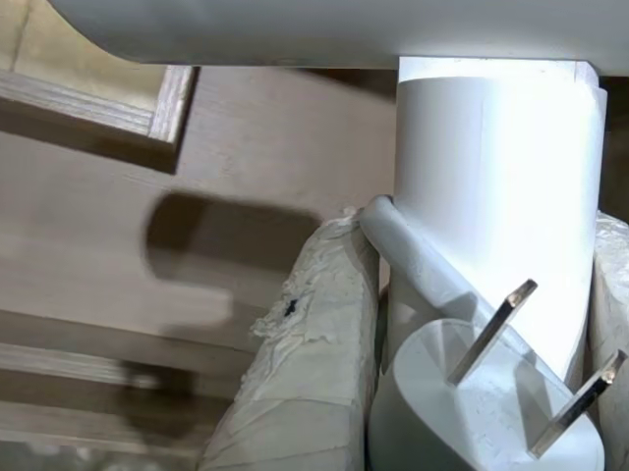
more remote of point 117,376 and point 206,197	point 206,197
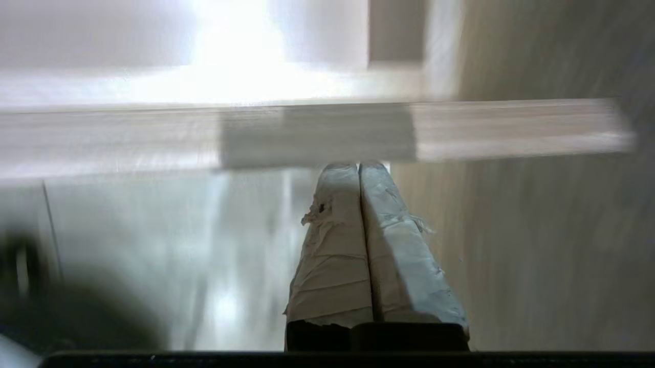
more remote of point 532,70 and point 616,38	point 532,70
